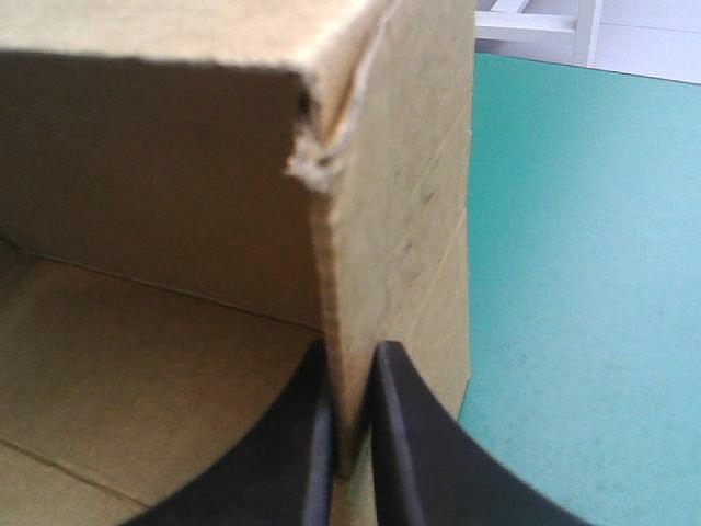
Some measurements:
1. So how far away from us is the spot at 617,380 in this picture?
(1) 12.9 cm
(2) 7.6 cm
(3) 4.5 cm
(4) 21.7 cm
(4)
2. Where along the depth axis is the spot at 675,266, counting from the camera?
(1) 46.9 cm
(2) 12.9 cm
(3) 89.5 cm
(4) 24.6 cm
(4)
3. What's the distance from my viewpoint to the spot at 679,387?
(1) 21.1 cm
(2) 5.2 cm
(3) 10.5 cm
(1)
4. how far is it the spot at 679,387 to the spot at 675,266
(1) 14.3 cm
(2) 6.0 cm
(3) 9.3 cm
(2)
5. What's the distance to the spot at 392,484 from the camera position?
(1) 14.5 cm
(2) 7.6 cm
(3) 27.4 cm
(2)
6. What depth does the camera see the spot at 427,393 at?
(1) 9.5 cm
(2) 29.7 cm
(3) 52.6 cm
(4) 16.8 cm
(1)
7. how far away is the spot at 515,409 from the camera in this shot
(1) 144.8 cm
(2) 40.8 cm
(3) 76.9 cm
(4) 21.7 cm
(4)
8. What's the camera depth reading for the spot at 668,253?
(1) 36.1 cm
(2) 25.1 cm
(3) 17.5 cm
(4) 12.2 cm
(2)
